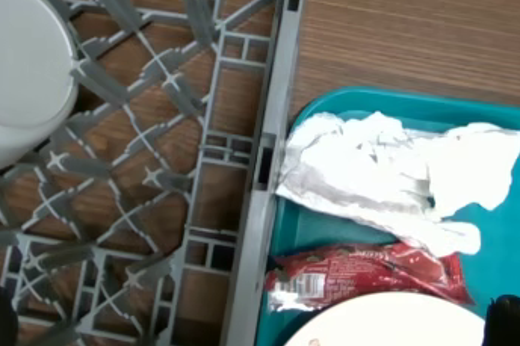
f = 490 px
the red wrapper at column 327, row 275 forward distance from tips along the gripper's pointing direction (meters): 0.176
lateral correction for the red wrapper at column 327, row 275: right
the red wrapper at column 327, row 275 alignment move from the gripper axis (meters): 0.049 right; 0.146 down
